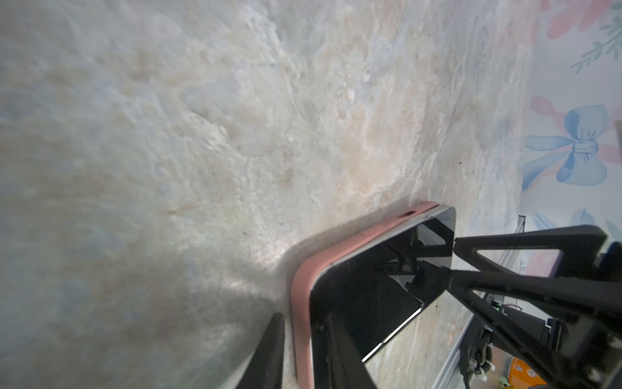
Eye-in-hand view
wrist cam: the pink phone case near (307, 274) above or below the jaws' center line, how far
up: 0.5 inches

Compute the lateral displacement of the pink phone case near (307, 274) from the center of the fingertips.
right: 0.1 inches

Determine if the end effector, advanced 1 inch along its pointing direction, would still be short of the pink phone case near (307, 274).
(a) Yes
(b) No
(b) No

